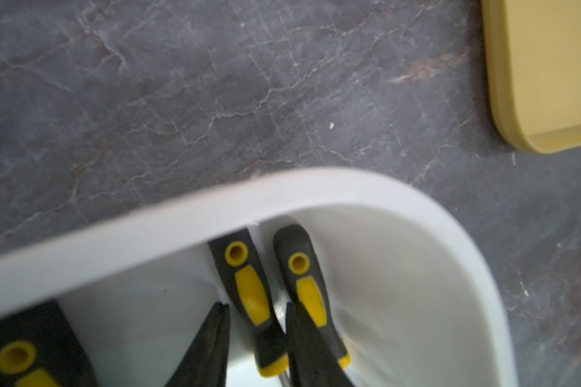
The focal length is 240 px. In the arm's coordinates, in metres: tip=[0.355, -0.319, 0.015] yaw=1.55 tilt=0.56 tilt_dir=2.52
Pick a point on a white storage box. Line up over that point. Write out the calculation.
White storage box: at (454, 334)
Spot straight below the gripper: (257, 311)
Error right in the image ≈ 0.035 m
Error up in the image ≈ 0.014 m (as if seen from straight overhead; perspective puts the point's pixel below the landing spot)
Image right, in the arm's axes = (cos(yaw), sin(yaw)) = (cos(1.55), sin(1.55)) = (0.021, 1.000)
Image up, in the arm's axes = (-sin(yaw), cos(yaw)) = (-1.000, 0.021)
Move = error right * image right + error up * image up = 0.035 * (0.021, 1.000) + 0.014 * (-1.000, 0.021) = (-0.013, 0.035) m
Goal = tip + move = (0.355, -0.319) + (-0.013, 0.035) = (0.342, -0.284) m
Distance to move = sqrt((-0.013)^2 + 0.035^2) = 0.037 m
Lined up before the move (within 0.02 m)? 0.037 >= 0.02, so no
